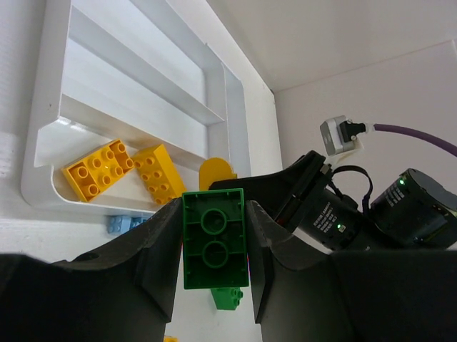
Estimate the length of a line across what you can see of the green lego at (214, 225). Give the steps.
Actual size ≈ 4.8 cm
Edge pixels: (213, 190), (216, 287)
Apparent size = √((216 - 213)² + (287 - 190)²) = 97 px
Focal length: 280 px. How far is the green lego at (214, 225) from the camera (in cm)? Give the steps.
Depth = focal length × actual size / apparent size = 280 × 4.8 / 97 = 13.9 cm
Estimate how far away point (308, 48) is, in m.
0.747
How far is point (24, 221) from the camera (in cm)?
19.4
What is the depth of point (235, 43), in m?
0.659
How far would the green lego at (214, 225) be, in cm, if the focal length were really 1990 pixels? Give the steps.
Depth = focal length × actual size / apparent size = 1990 × 4.8 / 97 = 98.5 cm
